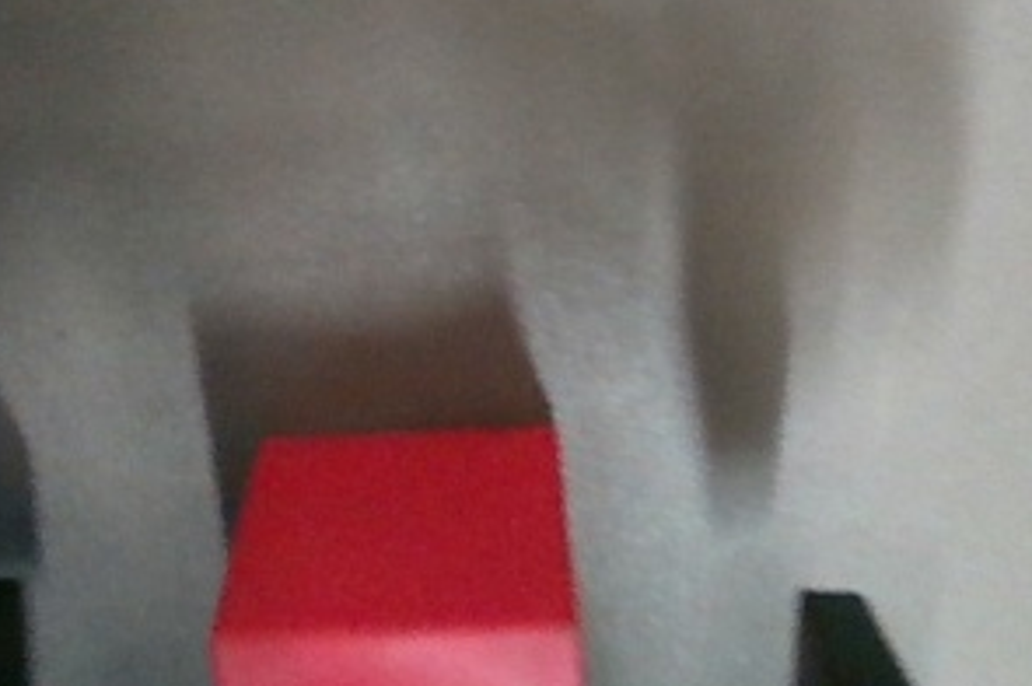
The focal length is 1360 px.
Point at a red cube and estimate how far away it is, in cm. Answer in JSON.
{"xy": [393, 638], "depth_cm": 12.2}
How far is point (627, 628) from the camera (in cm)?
17.6
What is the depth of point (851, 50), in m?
0.147
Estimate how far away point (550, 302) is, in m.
0.157
